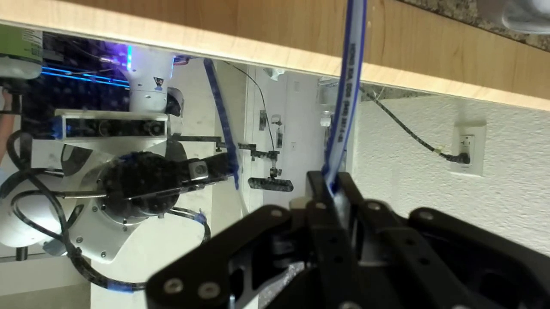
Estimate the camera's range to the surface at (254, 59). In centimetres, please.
21.1 centimetres

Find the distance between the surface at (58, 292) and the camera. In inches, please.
91.0 inches

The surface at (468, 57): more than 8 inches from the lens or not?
Yes

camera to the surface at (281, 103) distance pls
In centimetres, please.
278.4 centimetres

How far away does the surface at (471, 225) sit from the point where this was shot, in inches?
4.5 inches

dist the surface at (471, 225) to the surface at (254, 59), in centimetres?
15.8 centimetres

